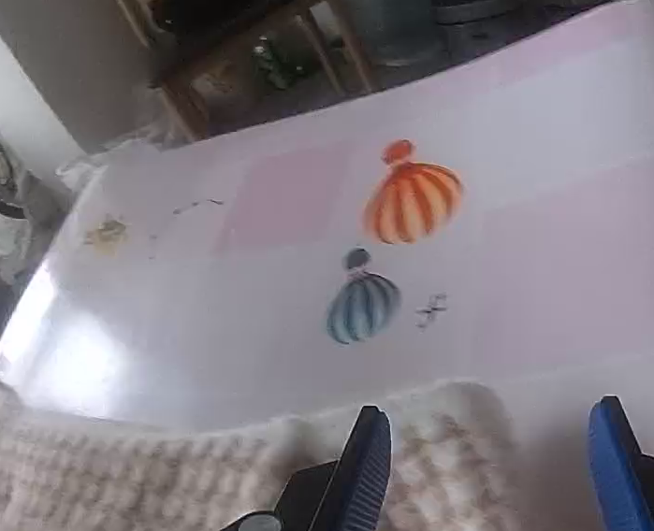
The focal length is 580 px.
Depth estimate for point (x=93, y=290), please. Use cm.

Maybe 45.2 centimetres.

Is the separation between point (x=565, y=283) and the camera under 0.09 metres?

no

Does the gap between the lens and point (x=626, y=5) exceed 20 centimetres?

yes

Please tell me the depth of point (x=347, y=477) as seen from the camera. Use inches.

Approximately 3.6 inches.

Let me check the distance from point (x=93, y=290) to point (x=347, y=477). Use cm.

Just about 41.3 centimetres.

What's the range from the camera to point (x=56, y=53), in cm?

About 140.2 centimetres.

